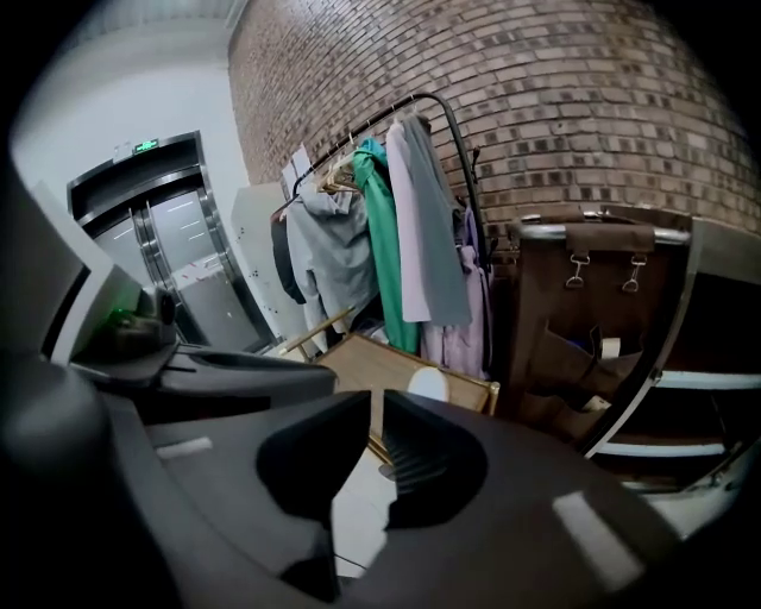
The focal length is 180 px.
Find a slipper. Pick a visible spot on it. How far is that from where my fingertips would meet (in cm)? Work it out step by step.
Where the fingertips would meet: pixel (369, 387), depth ≈ 10.7 cm
Slipper: pixel (429, 384), depth ≈ 46.6 cm
Forward = object depth − fingertip depth = 46.6 − 10.7 = 35.9 cm
Right of the fingertips ≈ 14.4 cm
Down from the fingertips ≈ 17.5 cm
Total distance = √(forward² + right² + down²) = √(35.9² + 14.4² + 17.5²) = 42.5 cm
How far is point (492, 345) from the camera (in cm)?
56.3
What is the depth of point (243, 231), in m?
1.470
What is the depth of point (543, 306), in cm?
27.3
